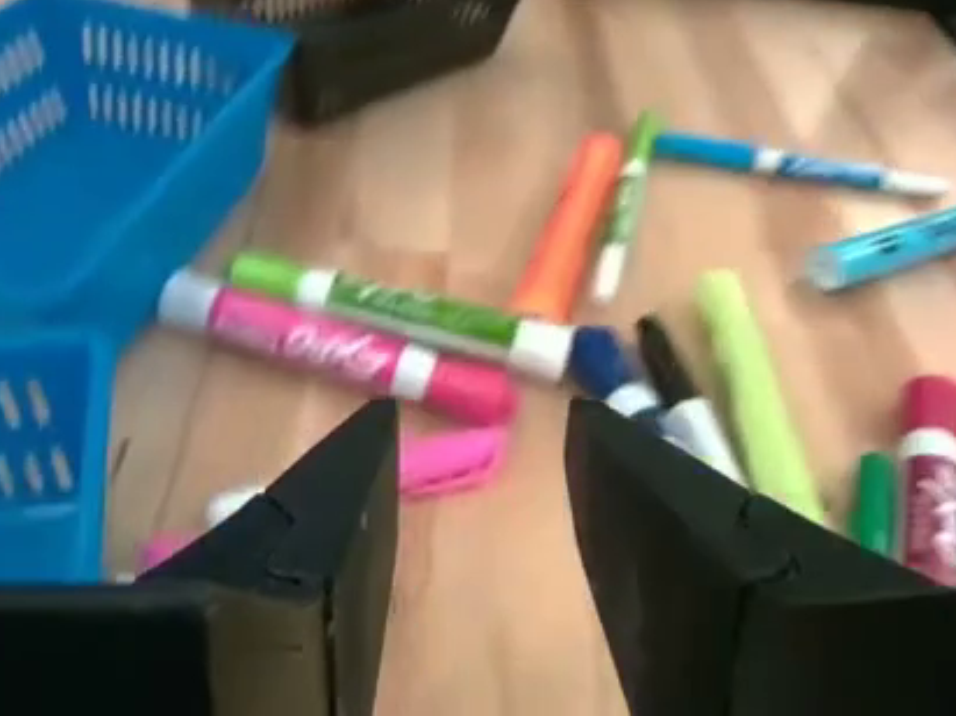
1. Tap the pink-and-white marker located at (298,335) on its side nearest the white-and-blue marker located at (722,154). Does it scoot right or left as the camera sees it?
a) left
b) right
a)
2. Which is horizontally closer to the right edge of the image, the pink-and-white marker located at (298,335) or the pink cap located at (933,394)?
a) the pink cap
b) the pink-and-white marker
a)
3. Which is horizontally closer to the right edge of the image, the white-and-blue marker located at (722,154) or the pink cap located at (933,394)?
a) the pink cap
b) the white-and-blue marker
a)
